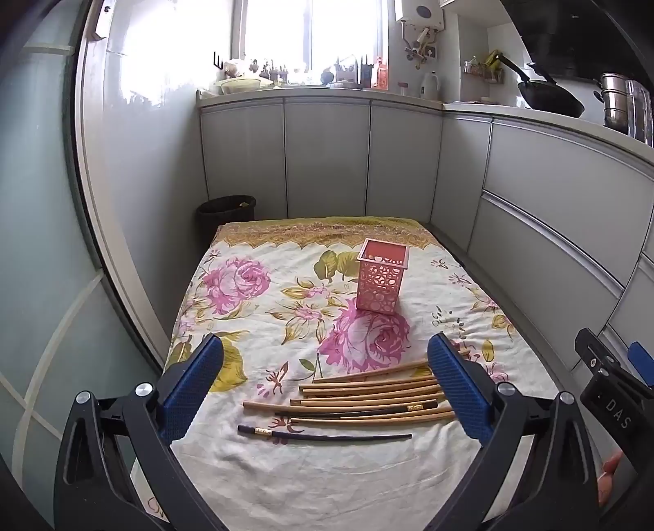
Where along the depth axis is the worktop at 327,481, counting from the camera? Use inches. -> Maybe 7.4 inches.
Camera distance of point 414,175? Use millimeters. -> It's 1212 millimeters away.
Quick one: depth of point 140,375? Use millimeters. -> The depth is 359 millimeters.
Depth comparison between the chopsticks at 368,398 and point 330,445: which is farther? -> The chopsticks at 368,398 is further away.
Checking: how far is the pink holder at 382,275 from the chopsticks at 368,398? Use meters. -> It's about 0.184 meters.
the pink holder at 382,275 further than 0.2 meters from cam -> yep
